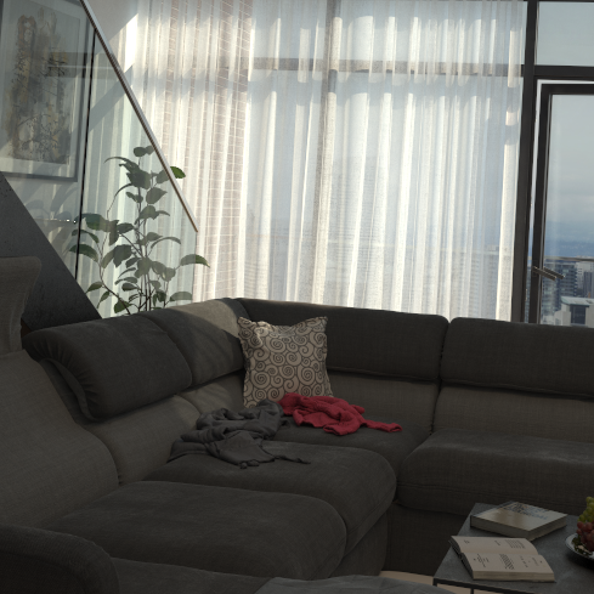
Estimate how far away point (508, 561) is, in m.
2.622
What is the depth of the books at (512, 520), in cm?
294.6
